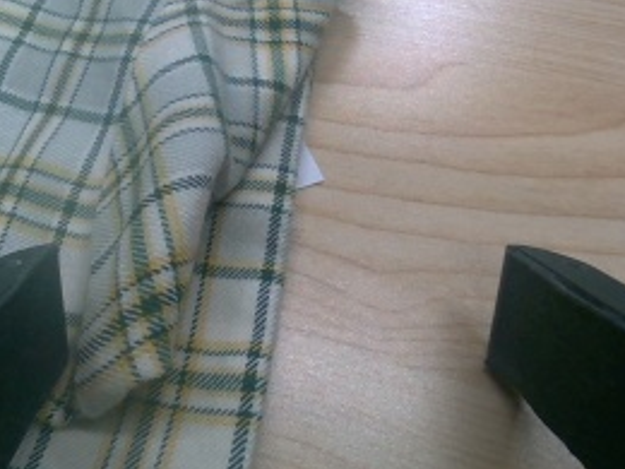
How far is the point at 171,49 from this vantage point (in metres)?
0.108

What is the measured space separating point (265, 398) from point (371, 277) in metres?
0.033

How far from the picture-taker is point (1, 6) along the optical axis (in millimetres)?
119

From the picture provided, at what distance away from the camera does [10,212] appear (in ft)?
0.336

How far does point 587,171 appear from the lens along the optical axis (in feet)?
0.432

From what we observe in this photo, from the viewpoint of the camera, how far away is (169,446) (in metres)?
0.085

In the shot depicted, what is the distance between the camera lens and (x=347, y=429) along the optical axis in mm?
96

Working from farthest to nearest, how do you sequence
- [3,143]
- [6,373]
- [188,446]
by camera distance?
[3,143], [188,446], [6,373]

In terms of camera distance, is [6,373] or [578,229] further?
[578,229]

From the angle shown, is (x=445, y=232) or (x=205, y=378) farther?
(x=445, y=232)

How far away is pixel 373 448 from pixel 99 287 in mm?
55

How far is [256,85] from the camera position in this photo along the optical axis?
11.5 cm

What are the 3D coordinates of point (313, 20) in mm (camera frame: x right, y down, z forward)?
(0, -50, 124)

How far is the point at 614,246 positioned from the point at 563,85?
0.155 feet

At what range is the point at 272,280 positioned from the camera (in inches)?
4.13

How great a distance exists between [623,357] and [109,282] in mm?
73

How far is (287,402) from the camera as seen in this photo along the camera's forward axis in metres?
0.097

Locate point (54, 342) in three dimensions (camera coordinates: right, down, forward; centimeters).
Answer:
(-4.0, 1.7, 7.7)

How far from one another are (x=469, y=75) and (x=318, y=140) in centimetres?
4.6

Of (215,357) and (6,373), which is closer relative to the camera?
(6,373)

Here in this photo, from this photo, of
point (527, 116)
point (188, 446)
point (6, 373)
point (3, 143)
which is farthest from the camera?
point (527, 116)

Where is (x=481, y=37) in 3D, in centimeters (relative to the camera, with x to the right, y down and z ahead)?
(4.6, -5.4, 15.2)
